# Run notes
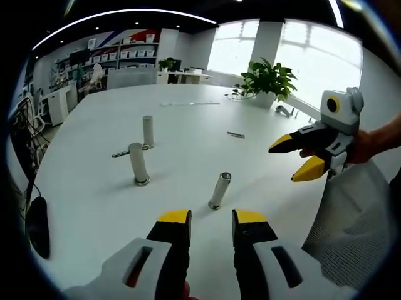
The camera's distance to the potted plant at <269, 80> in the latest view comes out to 72 cm.
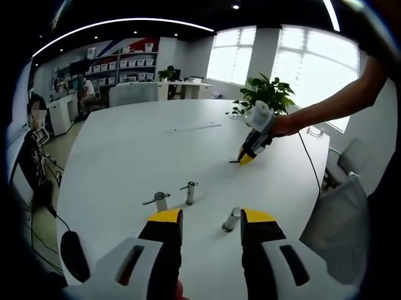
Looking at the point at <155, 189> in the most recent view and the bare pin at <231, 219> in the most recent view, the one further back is the point at <155, 189> in the most recent view.
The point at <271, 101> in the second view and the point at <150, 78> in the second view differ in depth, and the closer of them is the point at <271, 101> in the second view.
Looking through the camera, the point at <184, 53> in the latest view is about 421 cm away.
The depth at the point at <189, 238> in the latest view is 20 cm.
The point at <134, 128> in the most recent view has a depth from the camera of 52 cm.
